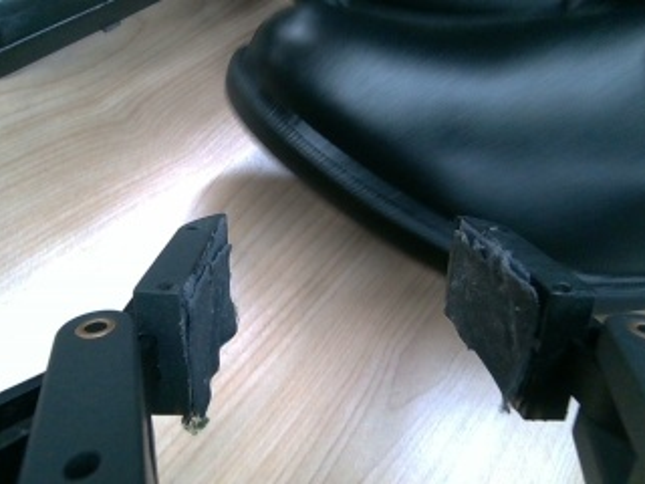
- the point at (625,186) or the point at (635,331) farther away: the point at (625,186)
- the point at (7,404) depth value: 61 millimetres
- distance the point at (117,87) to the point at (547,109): 189 millimetres
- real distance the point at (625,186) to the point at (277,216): 140 millimetres
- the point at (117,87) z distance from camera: 205 millimetres
